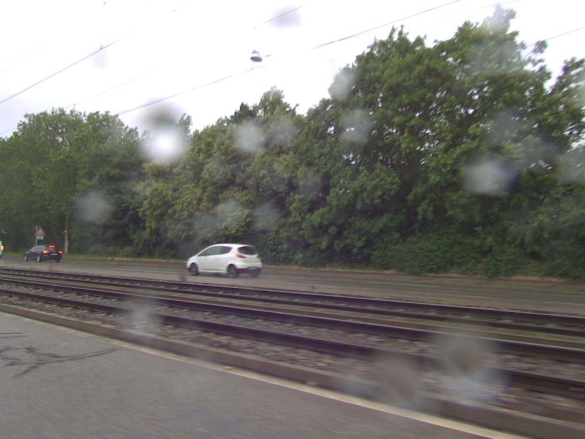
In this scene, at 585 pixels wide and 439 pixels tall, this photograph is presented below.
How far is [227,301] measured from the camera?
42.7 ft

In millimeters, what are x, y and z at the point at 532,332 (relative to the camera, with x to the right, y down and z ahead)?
(4218, 1952, 8488)

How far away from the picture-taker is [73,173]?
46.2 m

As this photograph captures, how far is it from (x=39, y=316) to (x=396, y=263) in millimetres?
18136

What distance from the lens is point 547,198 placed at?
2032cm

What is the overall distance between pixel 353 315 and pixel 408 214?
17.9 metres

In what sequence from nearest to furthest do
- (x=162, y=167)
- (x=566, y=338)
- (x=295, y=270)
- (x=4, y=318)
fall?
(x=566, y=338) < (x=4, y=318) < (x=295, y=270) < (x=162, y=167)

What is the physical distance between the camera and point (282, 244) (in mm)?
29405

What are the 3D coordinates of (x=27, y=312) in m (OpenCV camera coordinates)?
(-5.84, 1.97, 9.53)

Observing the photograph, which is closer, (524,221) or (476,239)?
(524,221)

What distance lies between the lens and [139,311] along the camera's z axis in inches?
406

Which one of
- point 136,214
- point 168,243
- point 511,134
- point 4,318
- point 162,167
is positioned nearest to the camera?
point 4,318

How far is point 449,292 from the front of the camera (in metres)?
18.1

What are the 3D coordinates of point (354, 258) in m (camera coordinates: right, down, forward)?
(3.36, 2.09, 25.70)

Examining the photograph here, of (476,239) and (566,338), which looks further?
(476,239)

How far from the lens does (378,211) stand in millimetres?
24026

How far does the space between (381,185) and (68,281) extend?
1568 cm

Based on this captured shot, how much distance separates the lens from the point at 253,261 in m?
19.4

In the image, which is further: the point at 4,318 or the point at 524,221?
the point at 524,221

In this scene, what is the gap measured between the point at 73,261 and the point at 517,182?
136 feet

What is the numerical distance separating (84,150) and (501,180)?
47405 mm

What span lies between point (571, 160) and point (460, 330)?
21.4 metres

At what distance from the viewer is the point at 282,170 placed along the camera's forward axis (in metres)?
29.4
